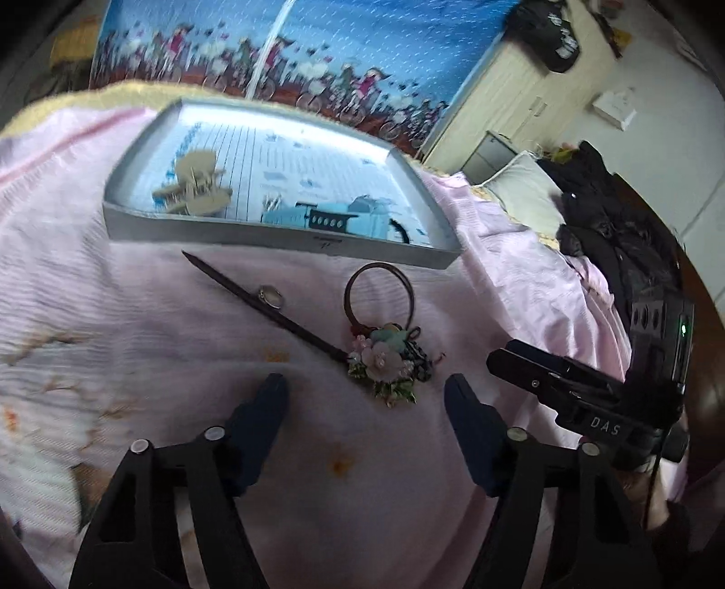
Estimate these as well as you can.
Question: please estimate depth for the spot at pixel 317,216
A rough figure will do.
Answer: 22 centimetres

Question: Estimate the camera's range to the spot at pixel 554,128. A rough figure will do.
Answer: 103 centimetres

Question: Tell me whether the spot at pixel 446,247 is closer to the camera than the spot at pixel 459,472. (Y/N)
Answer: N

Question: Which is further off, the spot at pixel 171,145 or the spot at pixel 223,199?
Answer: the spot at pixel 171,145

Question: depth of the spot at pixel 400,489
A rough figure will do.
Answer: 12 centimetres

